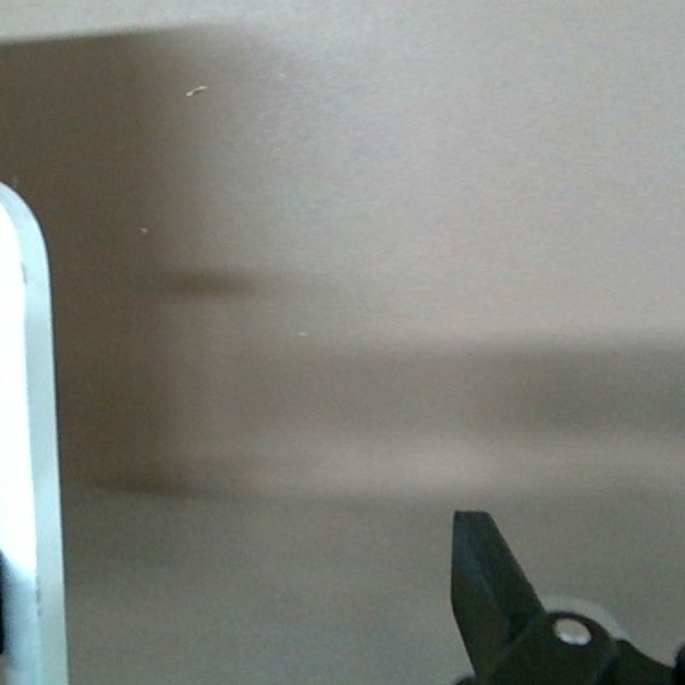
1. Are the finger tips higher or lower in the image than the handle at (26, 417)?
The finger tips are lower in the image.
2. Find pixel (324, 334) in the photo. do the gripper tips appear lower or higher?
In the photo, the gripper tips appear lower than pixel (324, 334).
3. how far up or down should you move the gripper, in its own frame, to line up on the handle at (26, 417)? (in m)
Moving 0.038 m up aligns it.
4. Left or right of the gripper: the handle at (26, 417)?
Left, judging by the image.
